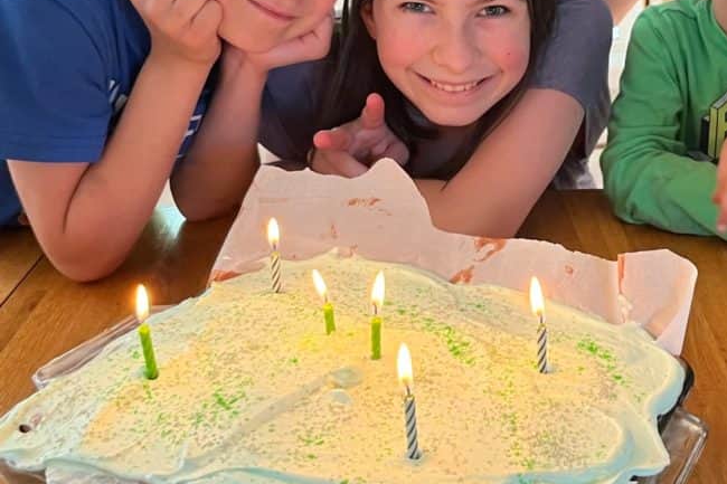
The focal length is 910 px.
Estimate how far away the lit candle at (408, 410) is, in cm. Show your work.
Edges: (402, 344), (413, 461)
Actual size ≈ 7.8 cm
Size in the image = √((413 - 402)² + (461 - 344)²) = 118 px
Distance = focal length · actual size / size in the image = 910 · 7.8 / 118 = 60.2 cm
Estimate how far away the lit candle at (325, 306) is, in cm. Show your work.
Edges: (316, 269), (332, 333)
Actual size ≈ 5.7 cm
Size in the image = √((332 - 316)² + (333 - 269)²) = 66 px
Distance = focal length · actual size / size in the image = 910 · 5.7 / 66 = 78.6 cm
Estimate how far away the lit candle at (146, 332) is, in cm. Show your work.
Edges: (140, 284), (151, 380)
Actual size ≈ 7.4 cm
Size in the image = √((151 - 140)² + (380 - 284)²) = 97 px
Distance = focal length · actual size / size in the image = 910 · 7.4 / 97 = 69.4 cm
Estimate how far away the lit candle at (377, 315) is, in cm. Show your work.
Edges: (379, 272), (374, 360)
Actual size ≈ 7.1 cm
Size in the image = √((379 - 374)² + (360 - 272)²) = 88 px
Distance = focal length · actual size / size in the image = 910 · 7.1 / 88 = 73.4 cm
